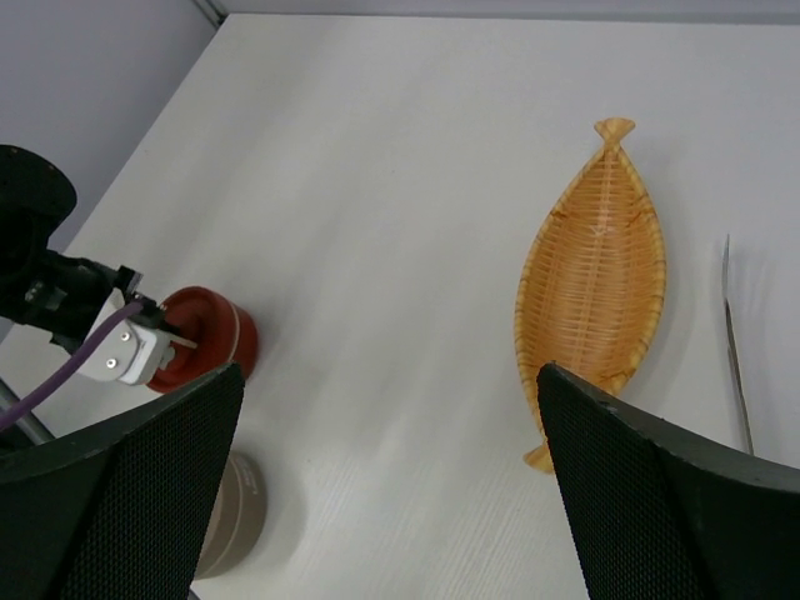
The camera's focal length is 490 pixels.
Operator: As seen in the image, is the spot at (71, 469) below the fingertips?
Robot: Yes.
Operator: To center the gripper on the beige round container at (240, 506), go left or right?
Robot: Left.
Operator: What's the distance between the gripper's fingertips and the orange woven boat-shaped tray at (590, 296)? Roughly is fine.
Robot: Roughly 302 millimeters.
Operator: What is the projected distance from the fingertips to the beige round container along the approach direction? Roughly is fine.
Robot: Roughly 56 millimeters.
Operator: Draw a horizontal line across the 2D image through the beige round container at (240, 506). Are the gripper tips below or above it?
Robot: Above.
